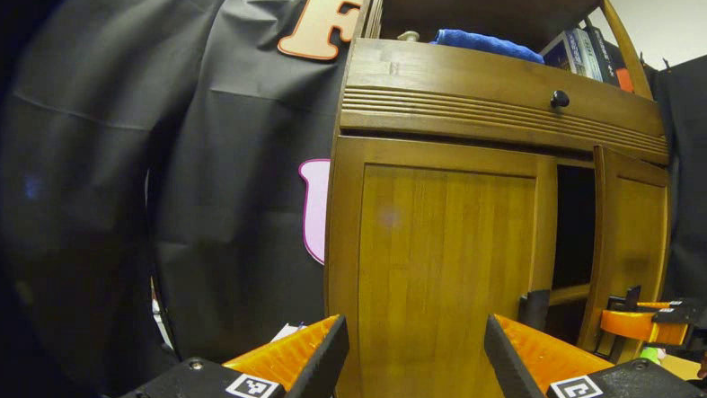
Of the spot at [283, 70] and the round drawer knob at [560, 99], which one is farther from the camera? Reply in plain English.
The spot at [283, 70], by depth.
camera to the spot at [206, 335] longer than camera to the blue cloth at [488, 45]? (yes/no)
yes
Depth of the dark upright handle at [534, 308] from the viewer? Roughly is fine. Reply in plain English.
25 cm from the camera.
